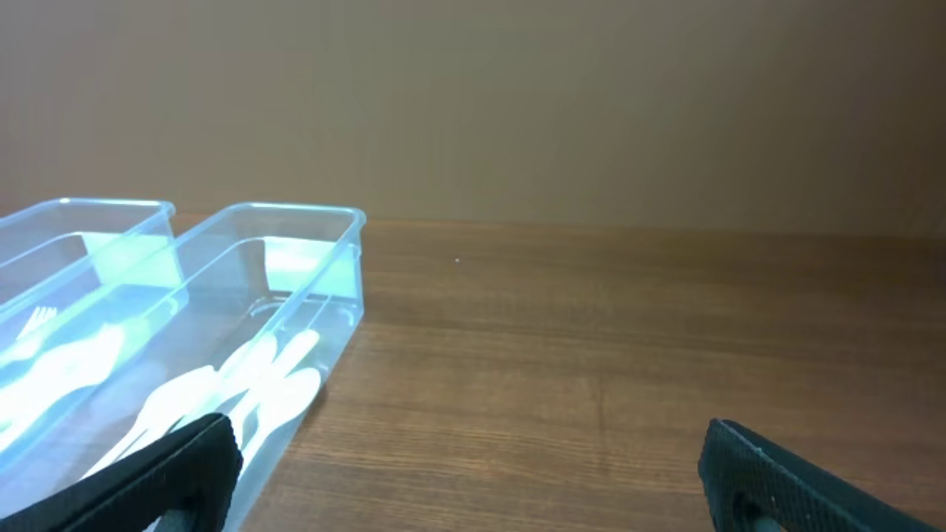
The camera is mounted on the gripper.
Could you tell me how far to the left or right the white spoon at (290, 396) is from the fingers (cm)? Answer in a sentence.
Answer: The side-to-side move that centers the gripper on the white spoon at (290, 396) is 13.2 centimeters left.
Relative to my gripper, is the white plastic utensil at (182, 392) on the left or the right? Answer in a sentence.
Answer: Measured against the claw, the white plastic utensil at (182, 392) lies left.
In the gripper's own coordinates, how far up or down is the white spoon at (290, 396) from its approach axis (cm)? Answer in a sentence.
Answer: The up/down offset of the white spoon at (290, 396) from the tool axis, in the tool frame, is 16.3 centimeters down.
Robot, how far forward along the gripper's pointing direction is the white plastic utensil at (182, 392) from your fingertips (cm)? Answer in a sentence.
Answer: For the fingertips to be even with the white plastic utensil at (182, 392), the arm must advance 20.4 centimeters.
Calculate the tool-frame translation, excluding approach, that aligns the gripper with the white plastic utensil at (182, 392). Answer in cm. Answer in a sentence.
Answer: The sideways and vertical offset from the gripper's axis to the white plastic utensil at (182, 392) is 21.0 centimeters left and 15.8 centimeters down.
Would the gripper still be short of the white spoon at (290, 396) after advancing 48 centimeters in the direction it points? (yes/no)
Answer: No.
